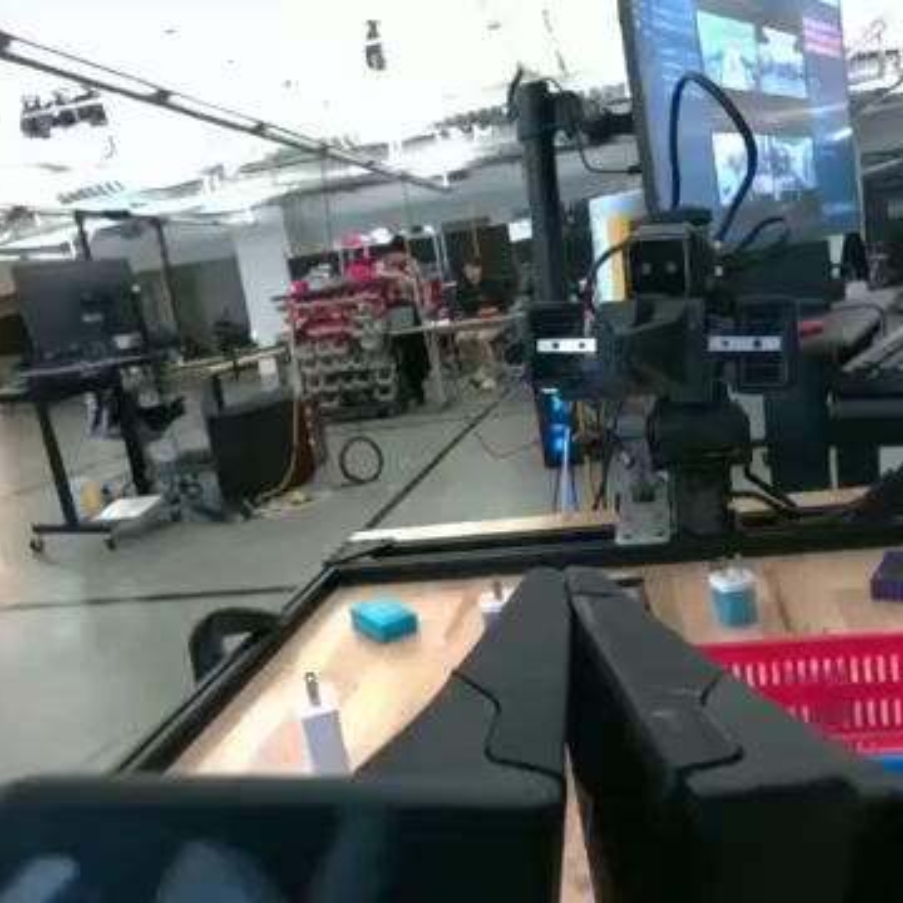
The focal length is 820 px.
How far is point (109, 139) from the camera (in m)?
4.840
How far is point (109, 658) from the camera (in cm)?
274.8
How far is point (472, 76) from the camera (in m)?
4.881
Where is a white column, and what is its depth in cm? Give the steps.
Location: (262, 242)
Edges: (258, 229), (279, 332)
Span in the image = sqrt((279 - 258)^2 + (332 - 229)^2) = 105 px
Real span ≈ 65.5 cm
Depth = focal length * real span / span in the image = 820 * 65.5 / 105 = 511.5 cm
